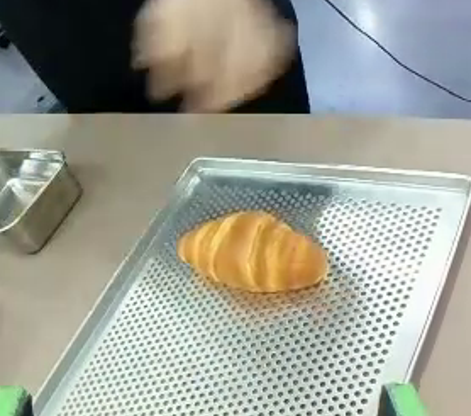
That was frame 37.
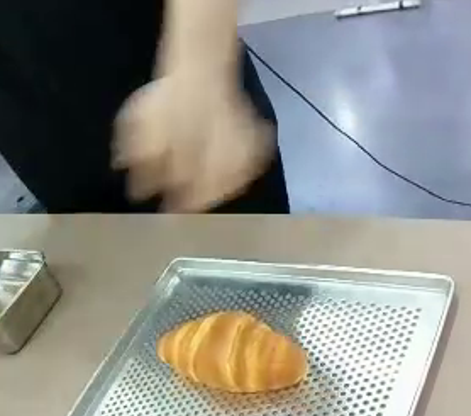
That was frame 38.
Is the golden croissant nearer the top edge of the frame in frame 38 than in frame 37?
no

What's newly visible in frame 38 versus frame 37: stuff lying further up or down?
up

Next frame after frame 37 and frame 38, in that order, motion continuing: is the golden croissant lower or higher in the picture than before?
lower

